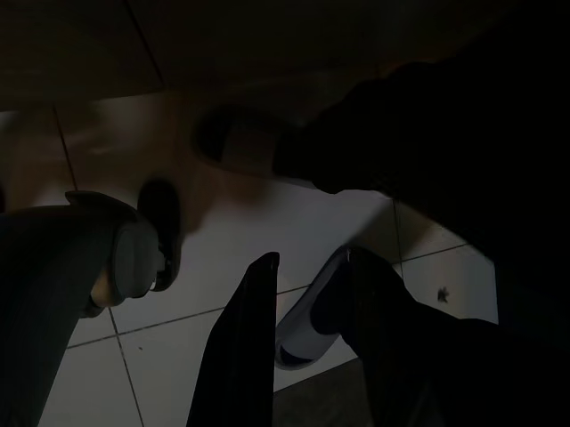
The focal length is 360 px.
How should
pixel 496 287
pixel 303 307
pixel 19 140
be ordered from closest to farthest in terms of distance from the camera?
pixel 19 140 < pixel 303 307 < pixel 496 287

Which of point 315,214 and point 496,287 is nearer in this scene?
point 315,214

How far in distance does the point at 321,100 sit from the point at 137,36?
34.0 cm

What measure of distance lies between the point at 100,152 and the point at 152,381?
39.6cm

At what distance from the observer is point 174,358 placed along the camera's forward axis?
0.623 m

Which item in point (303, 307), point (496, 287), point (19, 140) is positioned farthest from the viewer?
point (496, 287)

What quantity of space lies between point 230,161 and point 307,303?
287mm

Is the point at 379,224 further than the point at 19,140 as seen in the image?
Yes

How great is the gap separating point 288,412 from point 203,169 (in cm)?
48.8

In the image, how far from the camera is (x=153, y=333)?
0.611 metres

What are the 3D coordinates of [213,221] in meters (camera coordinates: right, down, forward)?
(-0.121, 0.024, 0.603)

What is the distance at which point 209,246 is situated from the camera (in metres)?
0.609

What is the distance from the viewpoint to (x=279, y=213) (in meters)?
0.627

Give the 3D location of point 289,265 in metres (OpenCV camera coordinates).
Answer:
(0.006, 0.105, 0.646)

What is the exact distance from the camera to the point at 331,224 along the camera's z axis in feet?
2.155

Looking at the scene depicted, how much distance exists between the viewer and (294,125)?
1.990ft

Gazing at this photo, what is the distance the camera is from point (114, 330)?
60.0cm

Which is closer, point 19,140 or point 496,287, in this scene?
point 19,140

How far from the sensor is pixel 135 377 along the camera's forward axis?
24.19 inches

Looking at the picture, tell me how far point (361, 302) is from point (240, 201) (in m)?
0.527

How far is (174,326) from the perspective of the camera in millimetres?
616

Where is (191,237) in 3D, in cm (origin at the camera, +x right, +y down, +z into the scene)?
(-15.6, 5.0, 60.0)

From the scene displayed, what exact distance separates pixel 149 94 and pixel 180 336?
404mm
